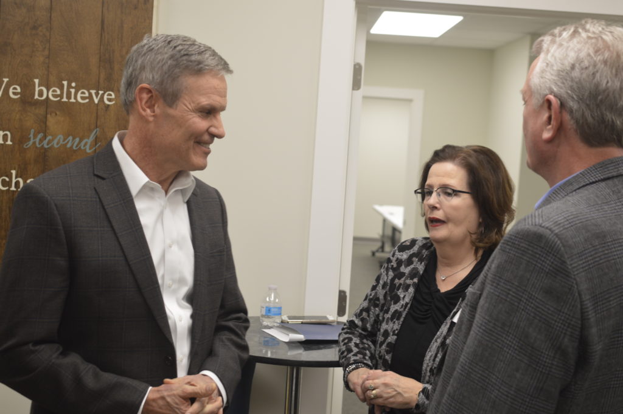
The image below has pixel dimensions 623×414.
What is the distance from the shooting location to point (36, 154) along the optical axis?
100.0 inches

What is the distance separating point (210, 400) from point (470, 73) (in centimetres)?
721

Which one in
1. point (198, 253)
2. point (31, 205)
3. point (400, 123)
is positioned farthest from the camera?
point (400, 123)

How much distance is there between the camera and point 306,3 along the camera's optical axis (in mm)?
2732

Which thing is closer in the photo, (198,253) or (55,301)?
(55,301)

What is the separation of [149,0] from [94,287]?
5.39 feet

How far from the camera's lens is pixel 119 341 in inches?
53.3

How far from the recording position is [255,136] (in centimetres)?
277

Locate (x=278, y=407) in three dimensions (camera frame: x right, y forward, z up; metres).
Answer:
(-0.16, 2.86, -0.96)

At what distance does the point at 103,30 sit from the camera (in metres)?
2.54

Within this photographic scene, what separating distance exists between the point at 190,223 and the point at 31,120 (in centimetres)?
137

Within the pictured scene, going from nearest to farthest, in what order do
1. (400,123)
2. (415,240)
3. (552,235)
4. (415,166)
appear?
(552,235) < (415,240) < (415,166) < (400,123)

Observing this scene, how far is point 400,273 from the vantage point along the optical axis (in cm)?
193

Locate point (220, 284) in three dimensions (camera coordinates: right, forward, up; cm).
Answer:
(-24, 159, -21)

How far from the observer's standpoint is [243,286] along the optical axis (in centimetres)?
281

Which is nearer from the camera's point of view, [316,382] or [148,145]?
[148,145]

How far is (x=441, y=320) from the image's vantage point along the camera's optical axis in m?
1.76

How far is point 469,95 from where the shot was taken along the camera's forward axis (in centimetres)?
787

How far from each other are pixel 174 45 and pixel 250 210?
141cm

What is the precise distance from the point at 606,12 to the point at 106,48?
7.34 feet

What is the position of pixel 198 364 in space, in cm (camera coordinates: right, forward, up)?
(-29, 151, -40)

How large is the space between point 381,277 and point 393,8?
1.42 meters

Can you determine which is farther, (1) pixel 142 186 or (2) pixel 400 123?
(2) pixel 400 123
